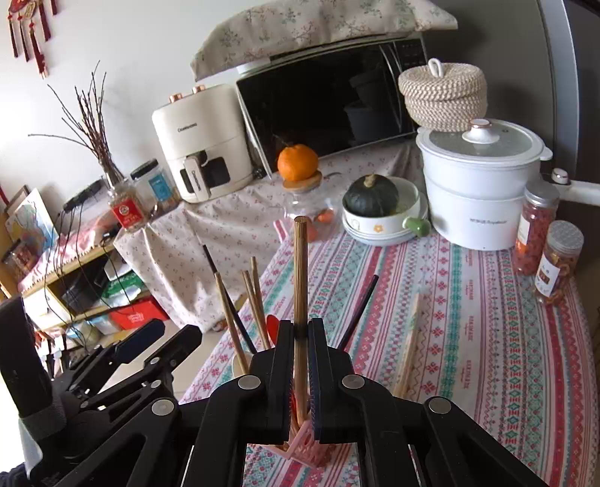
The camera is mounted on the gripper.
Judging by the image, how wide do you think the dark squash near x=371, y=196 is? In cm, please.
I'd say 10.5 centimetres.
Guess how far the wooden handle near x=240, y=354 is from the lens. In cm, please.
22.7 centimetres from the camera.
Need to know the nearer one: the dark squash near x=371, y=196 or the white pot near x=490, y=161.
It looks like the white pot is nearer.
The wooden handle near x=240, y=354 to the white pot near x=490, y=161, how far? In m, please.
Close to 0.398 metres.
